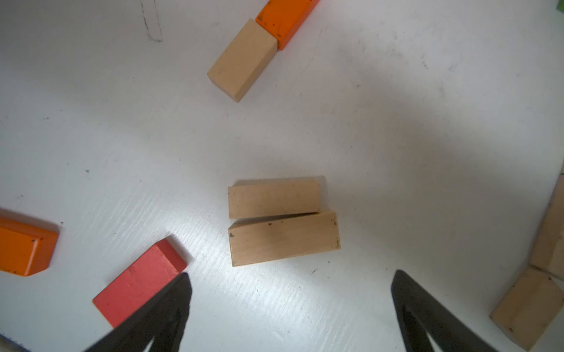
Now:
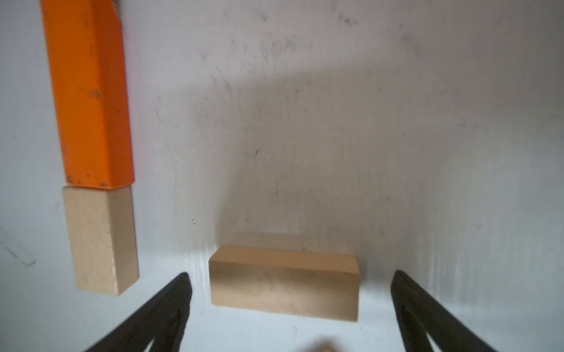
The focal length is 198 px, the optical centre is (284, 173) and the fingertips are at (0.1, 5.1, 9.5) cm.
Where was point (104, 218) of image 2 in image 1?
[265, 50]
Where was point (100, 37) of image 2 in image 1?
out of view
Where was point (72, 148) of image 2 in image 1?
[275, 7]
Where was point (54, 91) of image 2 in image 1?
out of view
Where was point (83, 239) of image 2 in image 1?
[240, 51]
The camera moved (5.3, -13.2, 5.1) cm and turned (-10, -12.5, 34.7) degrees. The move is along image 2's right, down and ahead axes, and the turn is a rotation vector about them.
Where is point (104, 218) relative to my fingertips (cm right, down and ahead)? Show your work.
In image 1: (265, 50)
Lens distortion: small
Corrected for the turn = (265, 50) rotated by (10, 12.5, -34.7) degrees = (223, 28)
Shift in y = 28 − 218 = -190 px
Pixels from centre = 28 − 173 = -145 px
Depth = (focal length × move down − pixels from centre × move ahead) / shift = (198 × (-13.2) − (-145) × 5.1) / (-190) = (-2613.6 − (-739.5)) / (-190) = -1874.1 / (-190) = 9.9 cm
Right of the camera = (x − centre x) × depth / focal length = (104 − 284) × 9.9 / 198 = -9.0 cm
Down from the camera = (y − centre y) × depth / focal length = (218 − 173) × 9.9 / 198 = 2.2 cm
Offset = (right, down, depth) − fingertips = (-9.0, 2.2, 9.9) − (0.1, 5.1, 9.5) = (-9.1, -2.9, 0.4) cm
Between the fingers? no
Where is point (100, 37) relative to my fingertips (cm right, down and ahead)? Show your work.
In image 1: out of view, so can't triangulate
Depth by eye ≈ 9.6 cm
Right of the camera ≈ -9.0 cm
Down from the camera ≈ -6.1 cm
Offset = (right, down, depth) − fingertips = (-9.0, -6.1, 9.6) − (0.1, 5.1, 9.5) = (-9.1, -11.2, 0.1) cm
Between the fingers? no
